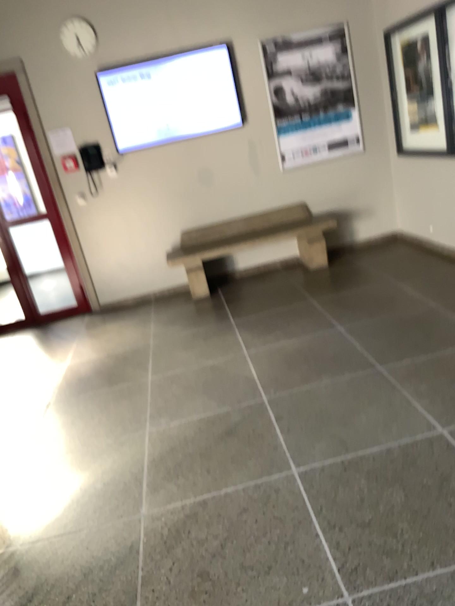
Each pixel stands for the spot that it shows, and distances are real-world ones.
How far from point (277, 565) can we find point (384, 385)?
123 cm

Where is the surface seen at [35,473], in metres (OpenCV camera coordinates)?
(-1.01, 0.90, 2.67)

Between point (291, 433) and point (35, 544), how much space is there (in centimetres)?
124

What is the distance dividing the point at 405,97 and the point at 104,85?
107 inches

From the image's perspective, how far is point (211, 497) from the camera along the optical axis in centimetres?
220

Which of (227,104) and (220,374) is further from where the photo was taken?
(227,104)

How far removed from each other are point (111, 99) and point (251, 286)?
7.13 ft

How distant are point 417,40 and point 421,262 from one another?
1.85 m

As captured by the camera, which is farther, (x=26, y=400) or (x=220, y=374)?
(x=26, y=400)

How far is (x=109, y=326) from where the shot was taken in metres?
4.76

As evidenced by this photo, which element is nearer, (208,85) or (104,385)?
(104,385)

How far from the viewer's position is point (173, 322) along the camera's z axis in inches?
176

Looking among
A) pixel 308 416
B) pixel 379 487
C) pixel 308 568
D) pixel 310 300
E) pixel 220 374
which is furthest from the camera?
pixel 310 300

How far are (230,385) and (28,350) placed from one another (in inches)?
93.9

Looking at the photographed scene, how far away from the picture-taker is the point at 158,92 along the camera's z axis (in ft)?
15.7

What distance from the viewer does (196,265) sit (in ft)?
16.2

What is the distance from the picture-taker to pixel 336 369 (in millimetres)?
3000

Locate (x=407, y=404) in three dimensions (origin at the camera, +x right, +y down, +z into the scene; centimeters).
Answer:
(88, 51, 252)

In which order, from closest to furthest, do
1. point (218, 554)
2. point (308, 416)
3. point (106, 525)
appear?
point (218, 554)
point (106, 525)
point (308, 416)

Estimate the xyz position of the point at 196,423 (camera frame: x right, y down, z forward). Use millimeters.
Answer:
(-172, 668, 2777)

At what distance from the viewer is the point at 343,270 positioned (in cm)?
478

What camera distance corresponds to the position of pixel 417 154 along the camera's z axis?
4574 millimetres

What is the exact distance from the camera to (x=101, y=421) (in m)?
3.04
